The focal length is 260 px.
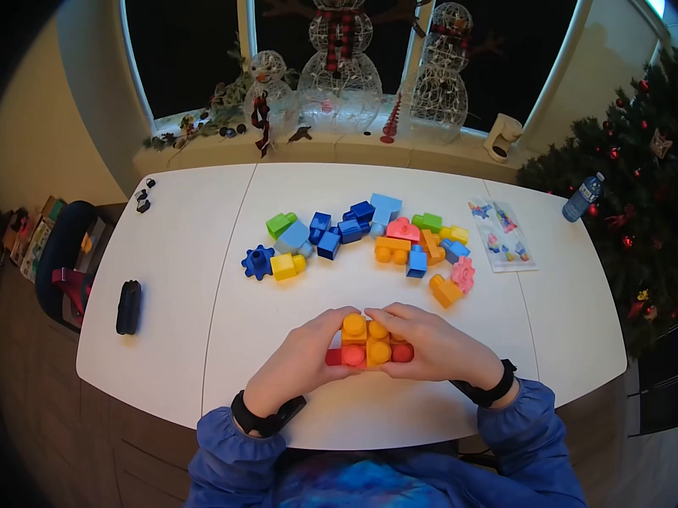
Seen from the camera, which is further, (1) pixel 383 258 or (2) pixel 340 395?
(1) pixel 383 258

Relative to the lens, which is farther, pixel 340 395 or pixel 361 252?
pixel 361 252

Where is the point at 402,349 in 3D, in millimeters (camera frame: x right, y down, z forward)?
(79, 123, 313)

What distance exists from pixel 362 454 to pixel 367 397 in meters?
0.145

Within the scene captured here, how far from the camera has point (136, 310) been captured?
38.3 cm

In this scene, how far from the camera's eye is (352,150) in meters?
1.255

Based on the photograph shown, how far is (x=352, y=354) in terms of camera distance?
1.043ft

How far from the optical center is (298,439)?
0.305 m

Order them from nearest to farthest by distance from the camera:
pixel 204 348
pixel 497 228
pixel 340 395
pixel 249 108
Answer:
pixel 340 395 → pixel 204 348 → pixel 497 228 → pixel 249 108

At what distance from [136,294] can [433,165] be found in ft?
4.533

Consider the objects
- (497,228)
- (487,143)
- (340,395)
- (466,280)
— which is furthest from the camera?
(487,143)

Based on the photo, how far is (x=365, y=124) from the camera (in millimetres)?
1234

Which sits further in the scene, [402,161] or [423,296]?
[402,161]

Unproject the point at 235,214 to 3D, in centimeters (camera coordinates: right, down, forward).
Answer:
(-22.3, -8.5, 52.6)

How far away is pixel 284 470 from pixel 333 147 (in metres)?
1.296

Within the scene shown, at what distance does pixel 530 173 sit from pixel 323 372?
1.193 metres

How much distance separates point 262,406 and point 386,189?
0.470m

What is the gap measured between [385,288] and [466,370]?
0.222 metres

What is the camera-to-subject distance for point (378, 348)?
299 mm

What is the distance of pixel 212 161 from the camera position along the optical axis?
3.773ft

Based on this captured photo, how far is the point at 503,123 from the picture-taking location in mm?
1078

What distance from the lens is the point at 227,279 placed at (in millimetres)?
443

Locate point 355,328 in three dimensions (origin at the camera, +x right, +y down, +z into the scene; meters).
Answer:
(0.018, 0.088, 0.298)
